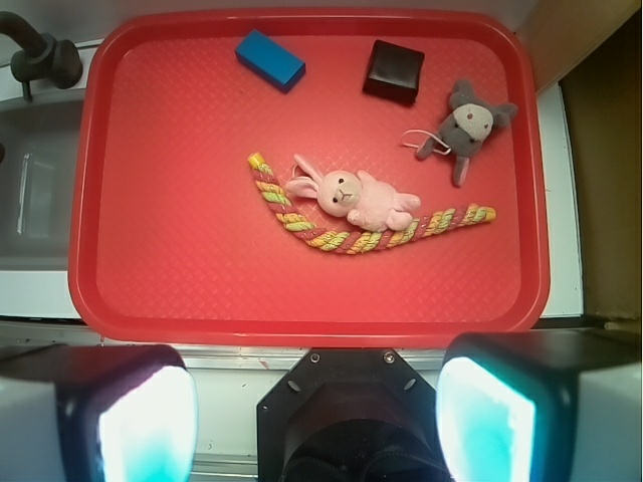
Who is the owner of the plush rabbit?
The photo does not make it possible to tell who owns the plush rabbit.
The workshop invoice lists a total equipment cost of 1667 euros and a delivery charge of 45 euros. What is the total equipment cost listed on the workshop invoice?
The total equipment cost listed is 1667 euros.
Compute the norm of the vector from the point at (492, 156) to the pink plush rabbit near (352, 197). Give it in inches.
5.7
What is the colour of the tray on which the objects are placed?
The tray is red.
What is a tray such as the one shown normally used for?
A tray is normally used for holding or carrying items.
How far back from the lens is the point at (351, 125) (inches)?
11.6
